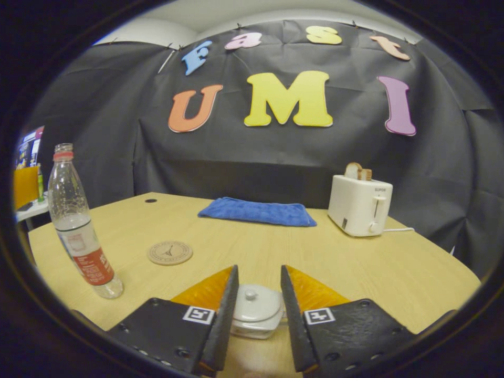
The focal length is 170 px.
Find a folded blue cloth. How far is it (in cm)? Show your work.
Pixel: (257, 211)
Edge pixels: (206, 207), (311, 216)
Apparent size = sqrt((311 - 206)^2 + (216 - 207)^2) = 105 px
Actual size ≈ 35.2 cm
Distance = focal length * actual size / apparent size = 170 * 35.2 / 105 = 57.0 cm
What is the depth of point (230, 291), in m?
0.093
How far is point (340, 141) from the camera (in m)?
0.536
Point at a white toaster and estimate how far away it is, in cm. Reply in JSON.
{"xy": [358, 205], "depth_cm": 37.0}
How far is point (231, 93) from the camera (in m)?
0.647
